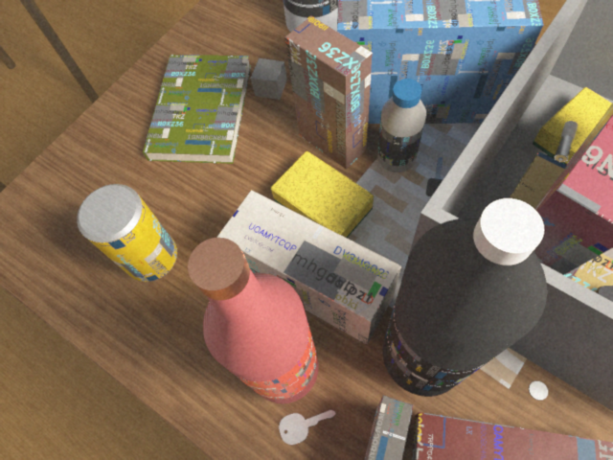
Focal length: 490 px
How far off is the coin at (538,390) from whoever took this picture, in inches? No need to be exact. 20
For my depth test, please say which of the bottle at (465,297) and point (190,115) is the farther object. point (190,115)
Does point (543,179) sit beyond the 45 in mark from the camera? (yes/no) No
What's the depth of the cube at (269,79) in this frame, in inches? No need to be exact. 26
Which of point (322,33) and point (210,20) is at the greater distance from the camera? point (210,20)
Does the camera see the battery at (566,141) from a shorter distance than point (147,34)? (yes/no) Yes
hey which is further back, point (555,291) or point (271,227) point (271,227)
Find the distance between the bottle at (465,297) and the coin at (538,390). Answer in inches. No need to be exact. 11
